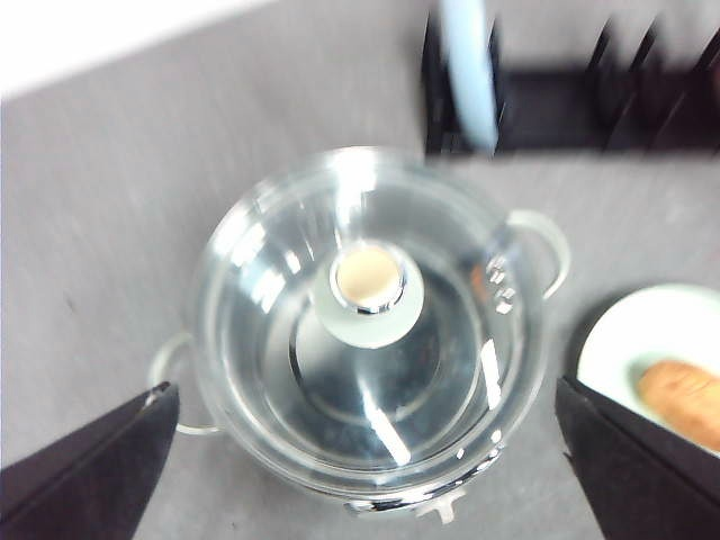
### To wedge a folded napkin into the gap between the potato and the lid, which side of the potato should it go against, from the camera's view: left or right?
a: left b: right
a: left

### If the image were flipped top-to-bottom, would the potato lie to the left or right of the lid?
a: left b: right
b: right

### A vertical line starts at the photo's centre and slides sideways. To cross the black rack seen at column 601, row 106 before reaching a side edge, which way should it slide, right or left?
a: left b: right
b: right

